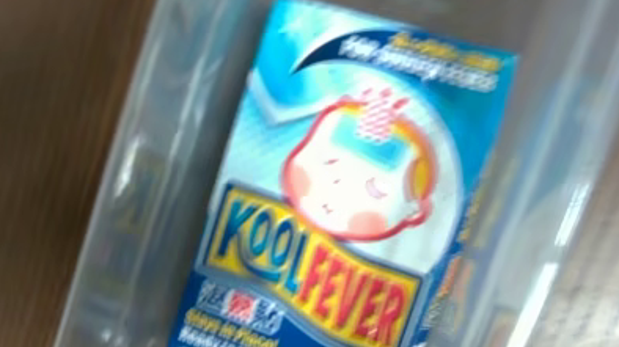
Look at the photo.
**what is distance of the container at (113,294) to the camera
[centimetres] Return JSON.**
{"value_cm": 25.7}

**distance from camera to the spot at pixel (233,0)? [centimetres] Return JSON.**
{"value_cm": 25.6}

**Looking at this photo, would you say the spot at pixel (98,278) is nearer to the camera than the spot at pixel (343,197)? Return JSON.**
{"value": false}

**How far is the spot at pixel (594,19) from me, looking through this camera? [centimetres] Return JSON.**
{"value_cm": 23.6}

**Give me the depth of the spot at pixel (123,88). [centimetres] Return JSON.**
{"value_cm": 26.1}

